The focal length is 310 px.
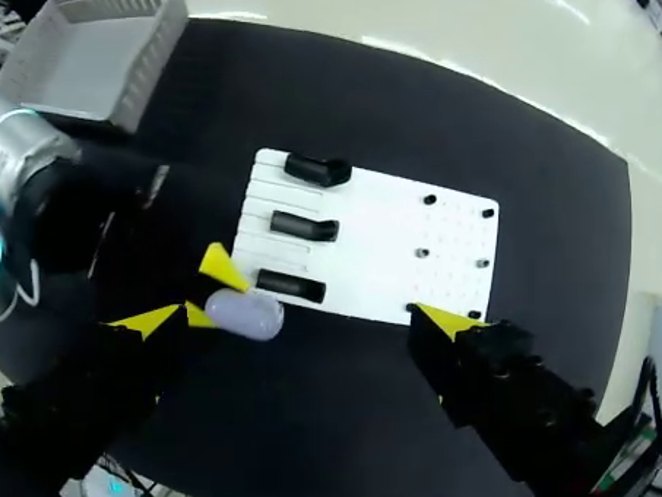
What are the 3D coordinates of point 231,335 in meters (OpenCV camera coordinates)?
(-0.103, 0.095, 0.310)

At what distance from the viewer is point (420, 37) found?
36.3 centimetres

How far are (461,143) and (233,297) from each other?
31.9 cm

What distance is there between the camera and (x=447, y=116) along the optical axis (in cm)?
35.0

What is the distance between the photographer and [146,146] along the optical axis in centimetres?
31.5

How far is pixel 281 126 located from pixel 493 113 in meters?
0.290

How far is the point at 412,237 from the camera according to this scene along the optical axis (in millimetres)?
330

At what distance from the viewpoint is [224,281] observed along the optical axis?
0.200m

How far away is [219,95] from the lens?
328 mm

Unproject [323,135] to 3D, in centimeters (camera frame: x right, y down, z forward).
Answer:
(-0.7, -12.8, 33.4)

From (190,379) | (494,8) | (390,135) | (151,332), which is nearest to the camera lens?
(151,332)

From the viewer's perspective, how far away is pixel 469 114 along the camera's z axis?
0.353 m

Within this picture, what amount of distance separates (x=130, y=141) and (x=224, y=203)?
0.523ft

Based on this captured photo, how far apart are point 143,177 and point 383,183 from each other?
0.921ft

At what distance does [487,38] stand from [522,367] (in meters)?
0.525

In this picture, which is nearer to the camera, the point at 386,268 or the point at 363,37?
the point at 386,268

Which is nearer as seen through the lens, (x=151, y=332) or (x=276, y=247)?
(x=151, y=332)

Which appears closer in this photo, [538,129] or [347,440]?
[347,440]

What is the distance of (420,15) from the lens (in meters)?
0.368

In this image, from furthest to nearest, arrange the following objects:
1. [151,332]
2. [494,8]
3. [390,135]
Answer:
1. [494,8]
2. [390,135]
3. [151,332]

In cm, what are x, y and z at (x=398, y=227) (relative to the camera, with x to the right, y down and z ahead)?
(7.3, -2.2, 32.9)

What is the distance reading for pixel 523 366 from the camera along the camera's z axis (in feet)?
0.231

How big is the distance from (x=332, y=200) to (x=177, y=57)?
0.296m
